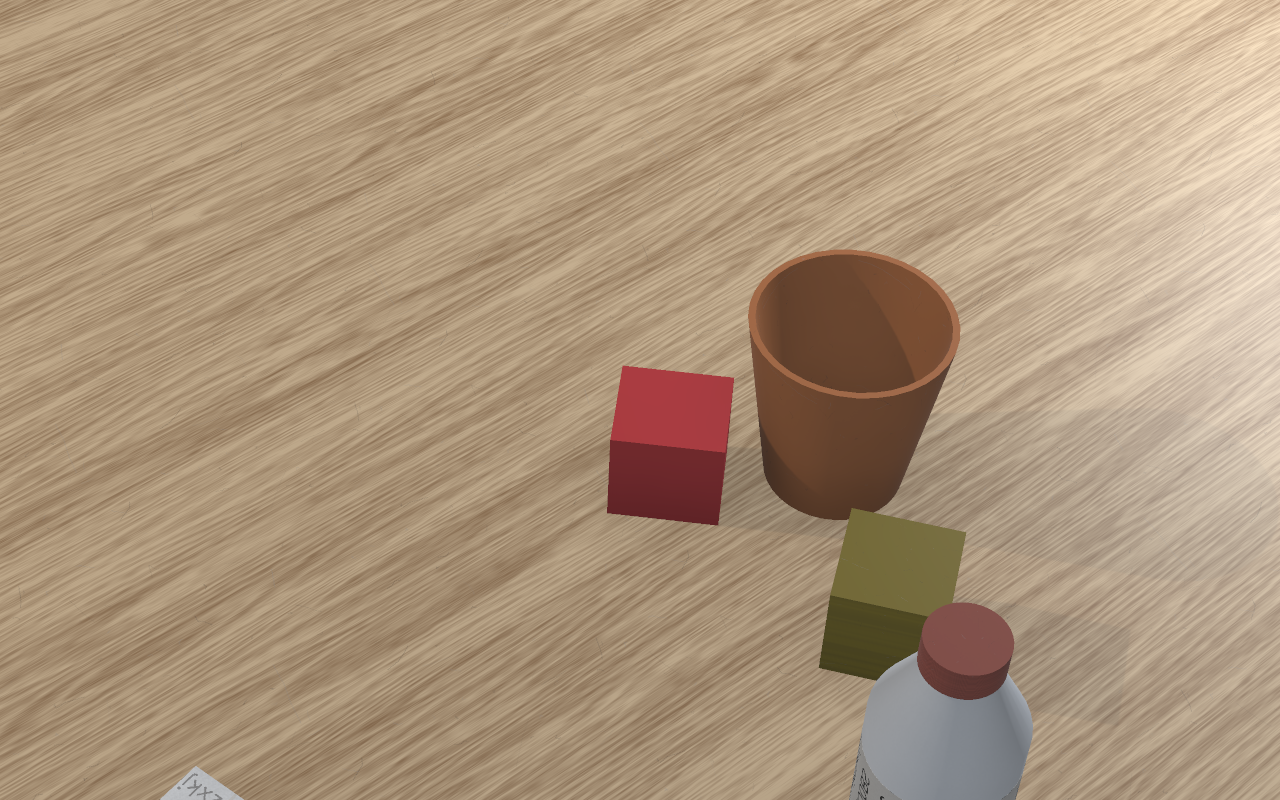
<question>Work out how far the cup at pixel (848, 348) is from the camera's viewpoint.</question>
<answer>About 98.9 cm</answer>
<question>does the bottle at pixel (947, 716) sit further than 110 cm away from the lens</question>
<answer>Nope</answer>
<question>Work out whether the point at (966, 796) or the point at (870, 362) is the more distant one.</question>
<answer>The point at (870, 362)</answer>
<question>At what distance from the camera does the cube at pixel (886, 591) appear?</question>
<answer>About 89.0 cm</answer>
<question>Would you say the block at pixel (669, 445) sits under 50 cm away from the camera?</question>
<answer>Nope</answer>
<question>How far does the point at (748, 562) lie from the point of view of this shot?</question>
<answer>About 95.7 cm</answer>
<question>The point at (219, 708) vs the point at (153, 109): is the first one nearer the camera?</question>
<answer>Yep</answer>
